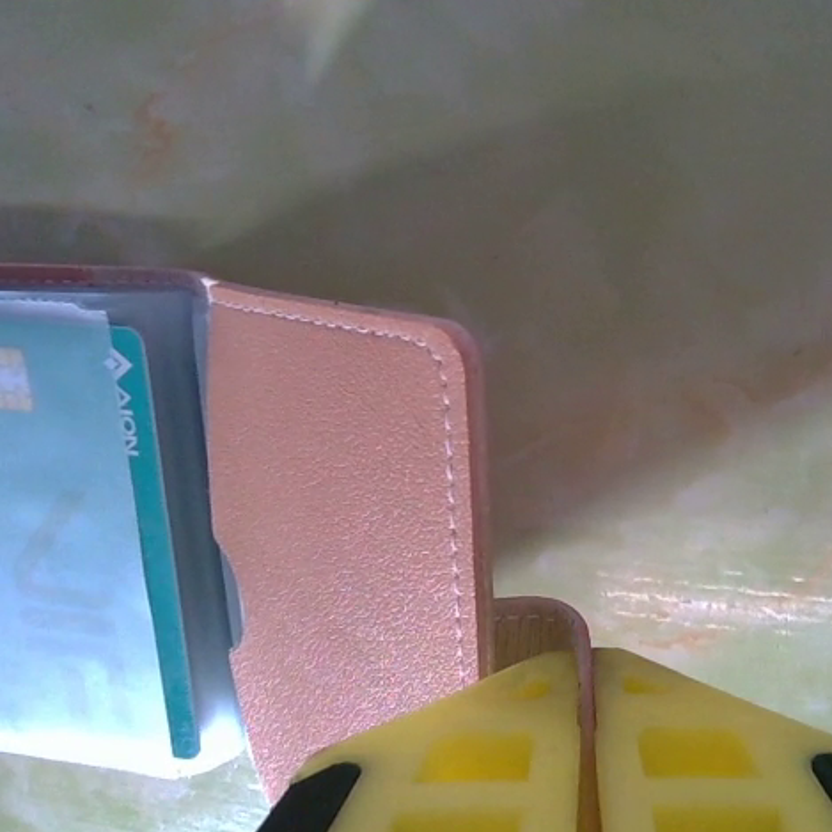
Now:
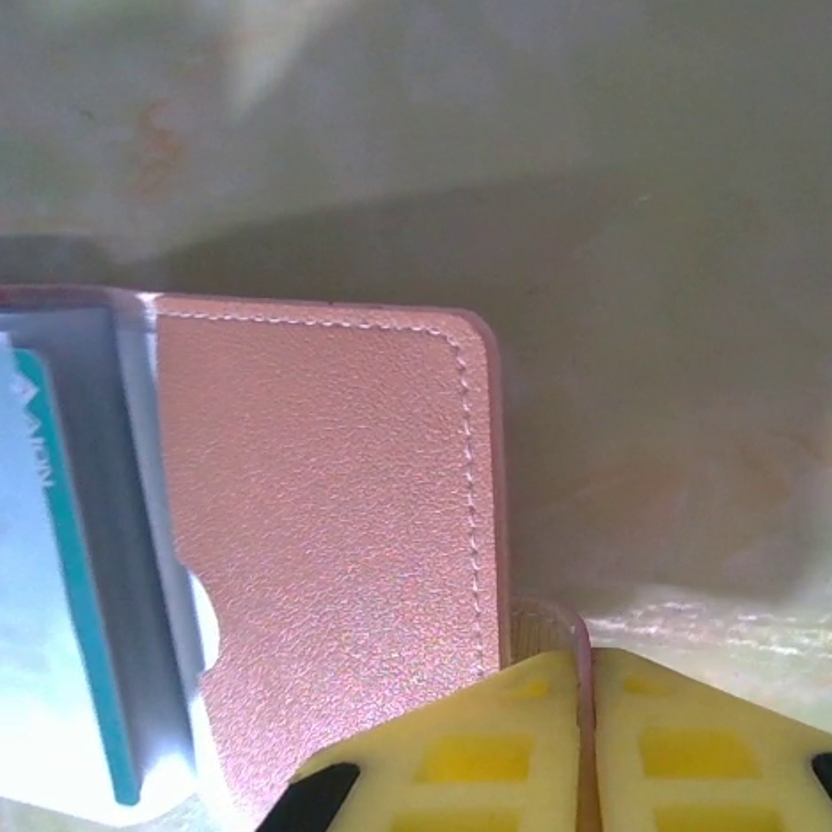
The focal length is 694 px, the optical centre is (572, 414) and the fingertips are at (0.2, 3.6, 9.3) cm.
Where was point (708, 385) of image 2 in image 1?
[652, 338]
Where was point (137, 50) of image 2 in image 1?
[133, 49]
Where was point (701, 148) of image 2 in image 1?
[638, 125]
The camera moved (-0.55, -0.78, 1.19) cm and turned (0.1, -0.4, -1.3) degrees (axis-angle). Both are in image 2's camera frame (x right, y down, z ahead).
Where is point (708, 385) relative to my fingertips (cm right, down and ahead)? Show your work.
Match in image 1: (652, 338)
Lens distortion: small
With the camera's turn undone = (652, 338) rotated by (-0.1, 0.4, 1.3) degrees = (659, 341)
Parallax in x = 659 - 708 = -49 px
Pixels from centre = 659 - 572 = 87 px
Depth = (focal length * move right - pixels from centre * move ahead) / parallax = (694 * (-0.55) - 87 * 1.19) / (-49) = (-381.7 - 103.53) / (-49) = -485.23 / (-49) = 9.9 cm
Right of the camera = (x - centre x) * depth / focal length = (708 - 572) * 9.9 / 694 = 1.9 cm
Down from the camera = (y - centre y) * depth / focal length = (385 - 414) * 9.9 / 694 = -0.4 cm
From the fingertips = (right, down, depth) - fingertips = (1.9, -0.4, 9.9) - (0.2, 3.6, 9.3) = (1.7, -4.0, 0.6) cm
Would closing now pinch that exact spot? no
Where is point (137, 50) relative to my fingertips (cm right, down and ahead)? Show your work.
Match in image 1: (133, 49)
Lens distortion: small
With the camera's turn undone = (133, 49) rotated by (-0.1, 0.4, 1.3) degrees = (148, 42)
Parallax in x = 148 - 137 = 11 px
Pixels from centre = 148 - 572 = -424 px
Depth = (focal length * move right - pixels from centre * move ahead) / parallax = (694 * (-0.55) - (-424) * 1.19) / 11 = (-381.7 - (-504.56)) / 11 = 122.86 / 11 = 11.2 cm
Right of the camera = (x - centre x) * depth / focal length = (137 - 572) * 11.2 / 694 = -7.0 cm
Down from the camera = (y - centre y) * depth / focal length = (50 - 414) * 11.2 / 694 = -5.9 cm
From the fingertips = (right, down, depth) - fingertips = (-7.0, -5.9, 11.2) - (0.2, 3.6, 9.3) = (-7.2, -9.5, 1.9) cm
Would closing now pinch that exact spot? no
